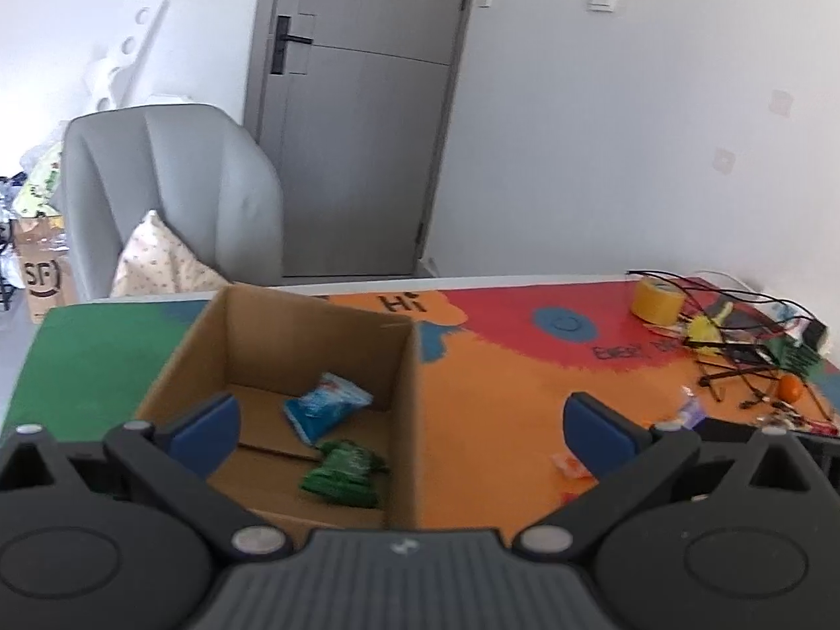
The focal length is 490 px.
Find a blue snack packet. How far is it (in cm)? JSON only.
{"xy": [327, 406], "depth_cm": 36.9}
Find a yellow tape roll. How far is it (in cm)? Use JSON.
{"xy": [657, 300], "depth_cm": 67.3}
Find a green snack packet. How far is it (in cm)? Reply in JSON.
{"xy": [343, 474], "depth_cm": 31.1}
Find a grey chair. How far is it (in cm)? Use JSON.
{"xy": [172, 196], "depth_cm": 86.4}
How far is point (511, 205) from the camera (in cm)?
171.4
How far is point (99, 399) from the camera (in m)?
0.361
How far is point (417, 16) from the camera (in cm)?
185.2
